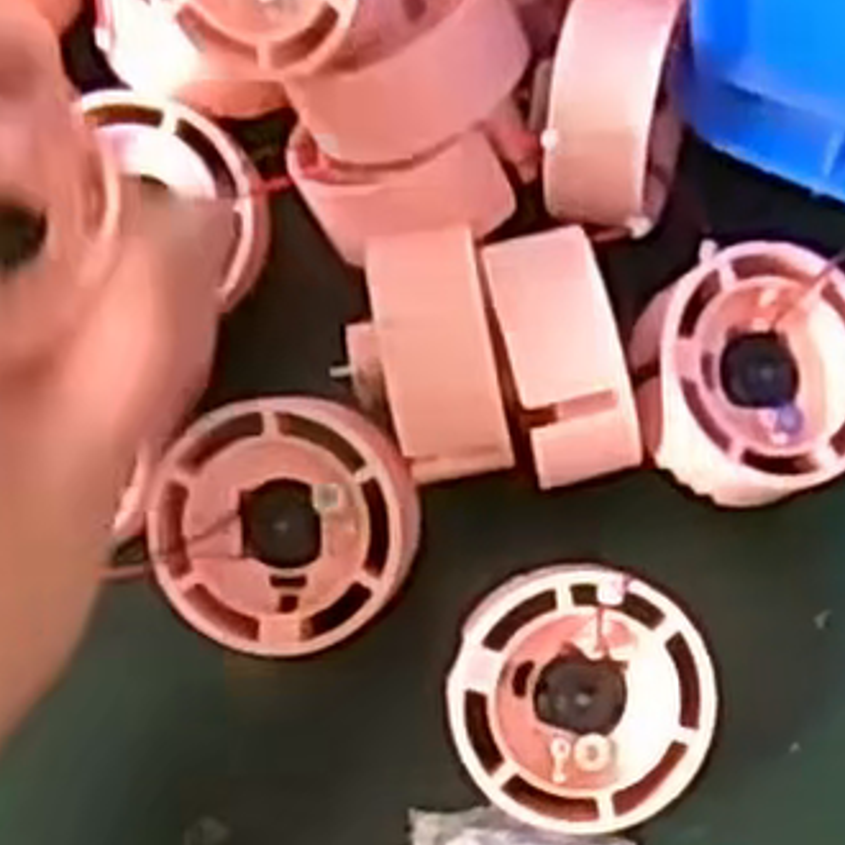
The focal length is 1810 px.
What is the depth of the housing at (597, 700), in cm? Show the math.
Edge pixels: (443, 696), (720, 696)
True size ≈ 5.9 cm
Size in pixels = 720 - 443 = 277 px
Distance from the camera = focal length * true size / size in pixels = 1810 * 5.9 / 277 = 38.6 cm
